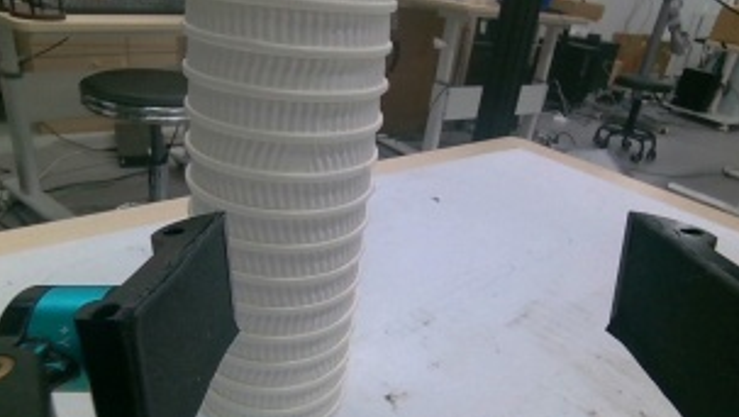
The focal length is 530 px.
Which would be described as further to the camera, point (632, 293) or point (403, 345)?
point (403, 345)

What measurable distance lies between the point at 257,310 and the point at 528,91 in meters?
2.683

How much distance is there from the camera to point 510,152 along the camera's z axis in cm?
72.5

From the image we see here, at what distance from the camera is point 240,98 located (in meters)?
0.185

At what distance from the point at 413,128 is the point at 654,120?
2.447 metres

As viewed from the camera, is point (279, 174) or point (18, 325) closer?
point (18, 325)

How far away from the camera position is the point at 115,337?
0.208 ft

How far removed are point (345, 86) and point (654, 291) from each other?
127mm

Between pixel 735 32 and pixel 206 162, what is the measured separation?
3.015 metres

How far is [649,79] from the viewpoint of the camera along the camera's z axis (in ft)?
10.354

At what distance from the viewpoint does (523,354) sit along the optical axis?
12.87 inches

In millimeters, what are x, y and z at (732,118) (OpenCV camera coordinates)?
(3204, -795, 4632)

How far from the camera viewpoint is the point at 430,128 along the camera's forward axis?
2518 mm

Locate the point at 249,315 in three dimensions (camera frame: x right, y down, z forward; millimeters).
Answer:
(-49, 44, 216)

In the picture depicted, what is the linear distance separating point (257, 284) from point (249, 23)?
9.6 cm

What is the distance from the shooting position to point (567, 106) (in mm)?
4225

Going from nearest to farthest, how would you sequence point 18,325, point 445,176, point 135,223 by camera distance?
point 18,325 < point 135,223 < point 445,176

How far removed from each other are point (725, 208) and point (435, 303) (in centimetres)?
278.2

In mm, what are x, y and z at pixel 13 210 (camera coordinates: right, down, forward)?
(-1115, 9, 1668)

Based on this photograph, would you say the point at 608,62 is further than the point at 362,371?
Yes

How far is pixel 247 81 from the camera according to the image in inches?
7.15

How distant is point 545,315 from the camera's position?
37.0cm

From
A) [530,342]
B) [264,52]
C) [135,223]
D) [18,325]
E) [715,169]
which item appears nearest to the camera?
[18,325]
